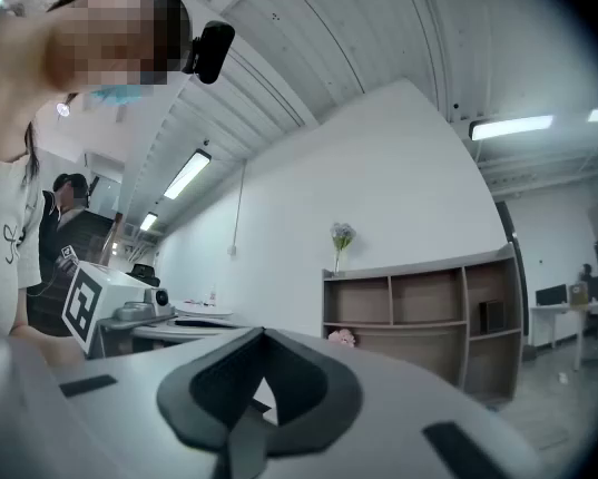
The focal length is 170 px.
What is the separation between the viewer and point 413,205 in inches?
33.37

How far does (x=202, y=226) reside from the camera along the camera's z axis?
2.168m

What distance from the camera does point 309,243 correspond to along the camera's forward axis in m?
1.134

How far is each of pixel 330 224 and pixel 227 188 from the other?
161.1 cm

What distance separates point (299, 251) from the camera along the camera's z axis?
3.787 ft

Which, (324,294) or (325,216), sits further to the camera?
(325,216)

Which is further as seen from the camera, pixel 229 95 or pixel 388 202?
pixel 229 95

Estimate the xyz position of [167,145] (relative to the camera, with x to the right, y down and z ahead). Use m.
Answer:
(-1.604, -1.240, 1.585)

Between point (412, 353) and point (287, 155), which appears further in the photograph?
point (287, 155)

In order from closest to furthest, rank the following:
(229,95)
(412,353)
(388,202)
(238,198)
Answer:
1. (412,353)
2. (388,202)
3. (229,95)
4. (238,198)

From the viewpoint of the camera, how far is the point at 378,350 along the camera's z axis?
69.7cm

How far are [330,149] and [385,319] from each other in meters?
1.242

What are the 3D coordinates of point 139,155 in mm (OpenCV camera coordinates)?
(-1977, -1139, 1455)

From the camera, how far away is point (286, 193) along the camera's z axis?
1408mm

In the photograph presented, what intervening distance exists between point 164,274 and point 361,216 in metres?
3.487

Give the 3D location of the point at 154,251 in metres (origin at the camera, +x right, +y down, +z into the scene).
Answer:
(-3.884, 0.279, 3.532)

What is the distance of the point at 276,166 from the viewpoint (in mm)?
1617

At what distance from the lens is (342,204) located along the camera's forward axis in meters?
1.091

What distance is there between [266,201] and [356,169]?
2.684ft

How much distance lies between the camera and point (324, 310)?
2.550 ft

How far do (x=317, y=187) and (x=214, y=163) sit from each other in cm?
161.6

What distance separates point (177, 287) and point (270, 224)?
1920mm

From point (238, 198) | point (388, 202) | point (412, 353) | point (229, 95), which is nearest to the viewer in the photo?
point (412, 353)
